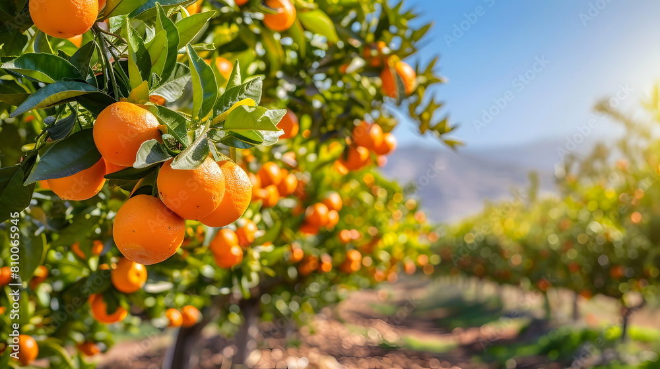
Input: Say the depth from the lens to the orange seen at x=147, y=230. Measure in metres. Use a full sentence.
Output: From the viewpoint of this photo, the orange seen at x=147, y=230 is 0.460 metres away.
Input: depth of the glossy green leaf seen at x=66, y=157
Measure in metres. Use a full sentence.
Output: Seen from the camera, the glossy green leaf seen at x=66, y=157 lies at a depth of 0.471 metres.
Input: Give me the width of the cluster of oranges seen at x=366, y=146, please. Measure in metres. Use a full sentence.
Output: The real-world width of the cluster of oranges seen at x=366, y=146 is close to 0.156 metres.
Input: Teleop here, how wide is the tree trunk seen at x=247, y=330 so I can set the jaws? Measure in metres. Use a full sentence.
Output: The estimated width of the tree trunk seen at x=247, y=330 is 0.099 metres.
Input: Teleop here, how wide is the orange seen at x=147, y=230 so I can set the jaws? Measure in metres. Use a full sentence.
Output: The breadth of the orange seen at x=147, y=230 is about 0.072 metres.
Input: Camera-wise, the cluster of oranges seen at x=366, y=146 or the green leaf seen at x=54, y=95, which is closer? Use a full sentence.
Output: From the camera's viewpoint, the closer of the cluster of oranges seen at x=366, y=146 and the green leaf seen at x=54, y=95 is the green leaf.
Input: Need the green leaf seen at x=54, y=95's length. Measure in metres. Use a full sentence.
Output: The real-world length of the green leaf seen at x=54, y=95 comes to approximately 0.087 metres.
